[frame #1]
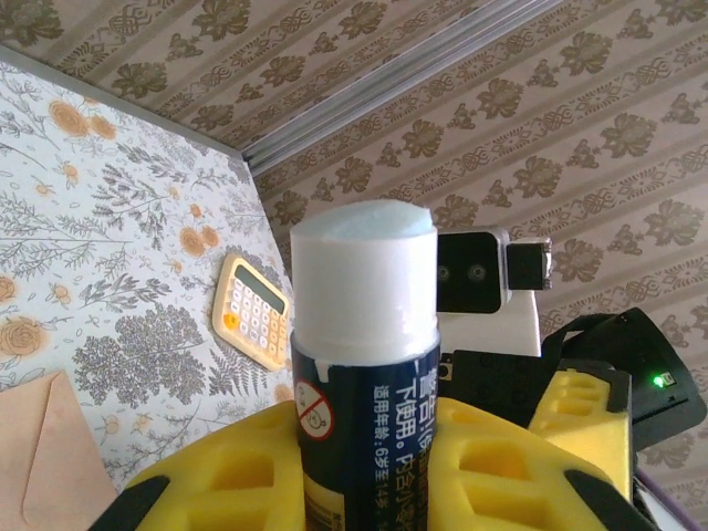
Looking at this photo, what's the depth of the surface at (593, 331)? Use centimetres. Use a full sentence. The surface at (593, 331) lies at roughly 25.7 cm from the camera.
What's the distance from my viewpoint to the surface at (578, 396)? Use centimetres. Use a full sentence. The surface at (578, 396) lies at roughly 14.8 cm from the camera.
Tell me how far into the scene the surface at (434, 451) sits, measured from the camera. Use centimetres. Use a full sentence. Along the camera's viewing axis, the surface at (434, 451) is 7.1 cm out.
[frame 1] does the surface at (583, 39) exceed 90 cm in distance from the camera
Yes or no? no
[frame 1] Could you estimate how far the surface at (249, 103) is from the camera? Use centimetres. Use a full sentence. The photo places the surface at (249, 103) at a depth of 68.2 cm.
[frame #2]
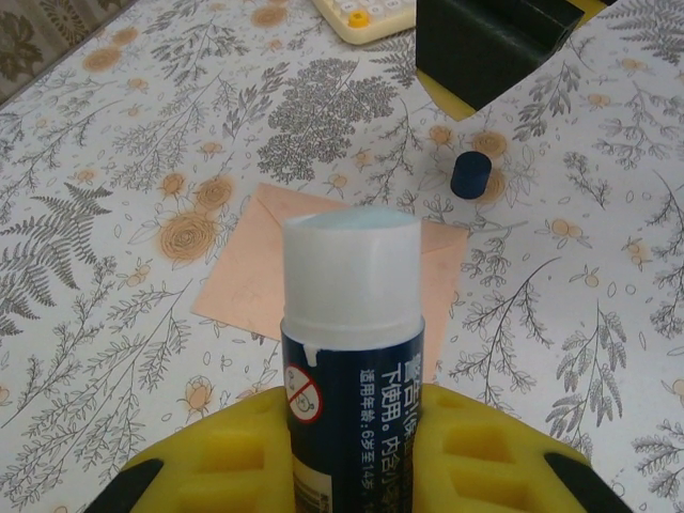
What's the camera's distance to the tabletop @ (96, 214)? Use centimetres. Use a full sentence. The tabletop @ (96, 214) appears at a camera distance of 32.7 cm.
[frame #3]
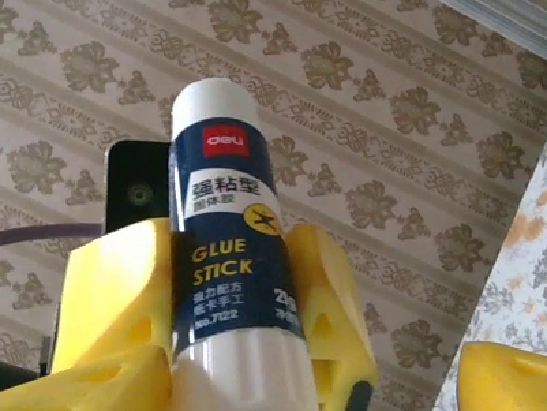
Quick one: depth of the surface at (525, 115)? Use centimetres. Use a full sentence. Looking through the camera, the surface at (525, 115) is about 72.3 cm away.
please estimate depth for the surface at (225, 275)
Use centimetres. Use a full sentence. Relative to the camera, the surface at (225, 275) sits at a depth of 9.7 cm.
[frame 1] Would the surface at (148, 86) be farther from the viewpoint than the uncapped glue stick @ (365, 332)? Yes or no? yes
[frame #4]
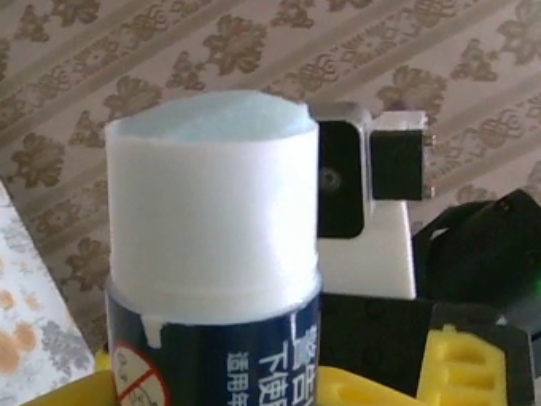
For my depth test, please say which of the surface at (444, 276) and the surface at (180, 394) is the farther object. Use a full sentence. Of the surface at (444, 276) and the surface at (180, 394), the more distant from the viewpoint is the surface at (444, 276).
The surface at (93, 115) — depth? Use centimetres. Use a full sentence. In this image, the depth of the surface at (93, 115) is roughly 70.1 cm.
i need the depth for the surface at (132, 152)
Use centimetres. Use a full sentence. Along the camera's viewing axis, the surface at (132, 152) is 6.1 cm out.
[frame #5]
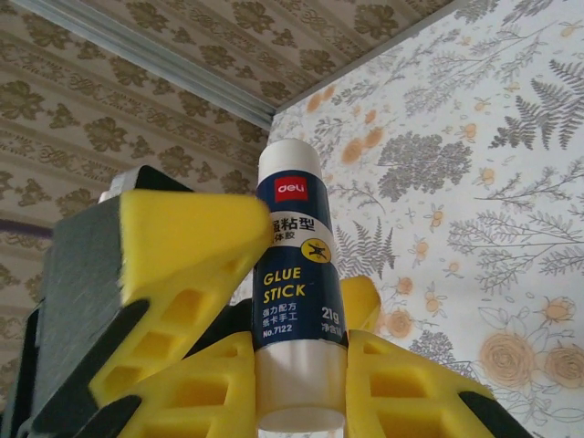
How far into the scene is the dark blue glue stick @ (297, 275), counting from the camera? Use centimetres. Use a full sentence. The distance between the lens and the dark blue glue stick @ (297, 275) is 9.0 cm.
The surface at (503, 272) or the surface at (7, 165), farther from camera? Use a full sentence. Of the surface at (503, 272) and the surface at (7, 165), the more distant from the viewpoint is the surface at (7, 165).
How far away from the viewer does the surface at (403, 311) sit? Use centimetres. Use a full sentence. The surface at (403, 311) has a depth from the camera of 36.8 cm.
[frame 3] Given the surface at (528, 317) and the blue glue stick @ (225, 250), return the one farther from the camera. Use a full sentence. Of the surface at (528, 317) and the blue glue stick @ (225, 250), the more remote from the camera is the surface at (528, 317).
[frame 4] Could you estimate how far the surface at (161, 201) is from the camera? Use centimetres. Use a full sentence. The surface at (161, 201) has a depth from the camera of 6.1 cm.
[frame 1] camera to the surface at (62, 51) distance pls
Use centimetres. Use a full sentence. The surface at (62, 51) sits 46.2 cm from the camera.
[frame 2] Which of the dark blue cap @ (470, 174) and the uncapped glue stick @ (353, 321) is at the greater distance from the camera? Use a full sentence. Between the dark blue cap @ (470, 174) and the uncapped glue stick @ (353, 321), the one lying at greater depth is the dark blue cap.
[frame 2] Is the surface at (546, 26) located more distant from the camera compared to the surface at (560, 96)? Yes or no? no
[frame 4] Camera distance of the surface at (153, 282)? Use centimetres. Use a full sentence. From the lens, the surface at (153, 282) is about 6.3 cm away.
